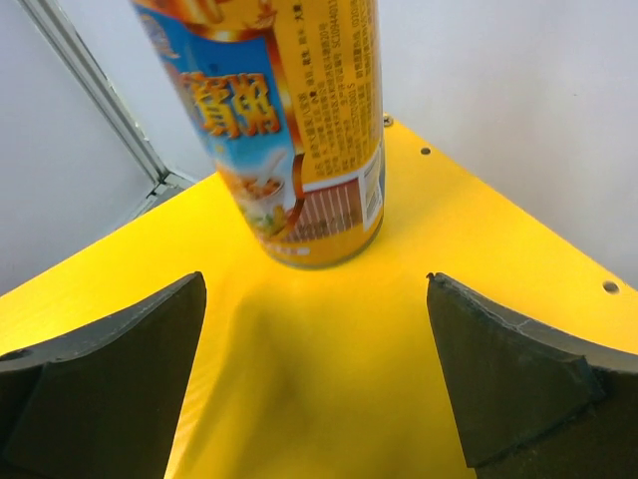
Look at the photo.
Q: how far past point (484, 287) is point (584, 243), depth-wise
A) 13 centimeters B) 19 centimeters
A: B
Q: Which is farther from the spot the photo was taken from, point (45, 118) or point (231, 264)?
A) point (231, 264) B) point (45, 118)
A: B
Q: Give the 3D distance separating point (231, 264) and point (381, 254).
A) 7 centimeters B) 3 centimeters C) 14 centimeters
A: A
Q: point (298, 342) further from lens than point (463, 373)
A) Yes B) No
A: A
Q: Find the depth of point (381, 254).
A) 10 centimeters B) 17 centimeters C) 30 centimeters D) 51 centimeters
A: B
